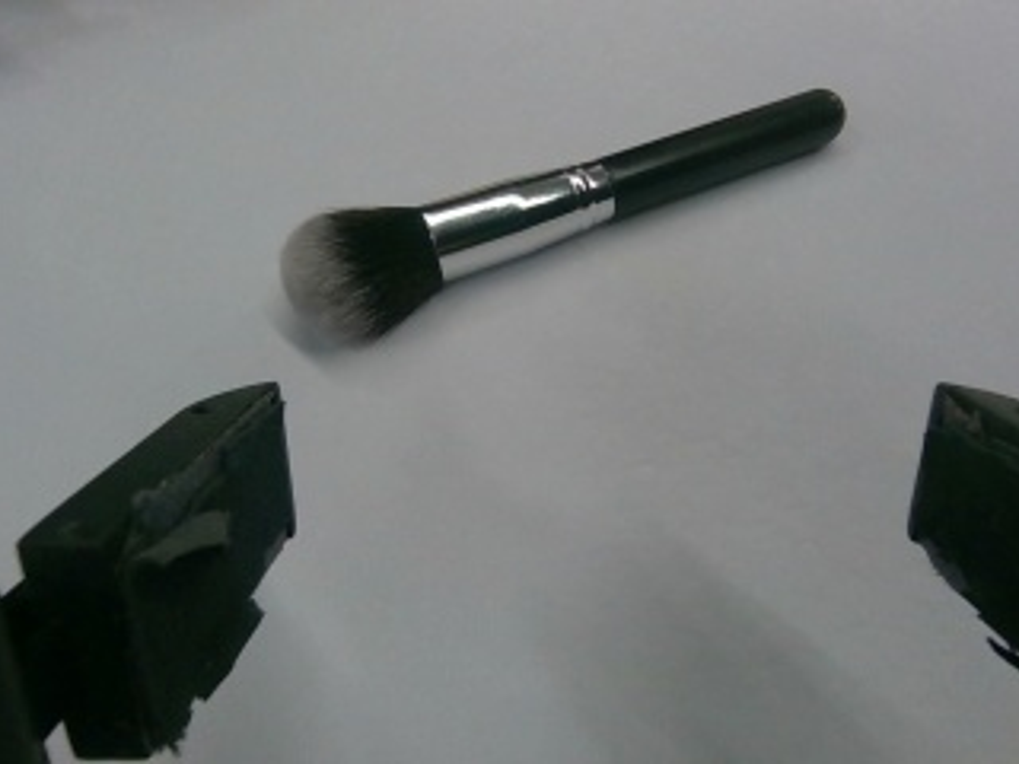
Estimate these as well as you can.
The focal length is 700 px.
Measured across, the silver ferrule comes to 0.7 inches.
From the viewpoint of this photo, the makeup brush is 6.7 inches away.
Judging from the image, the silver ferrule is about 2.0 inches long.
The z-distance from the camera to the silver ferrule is 7.1 inches.
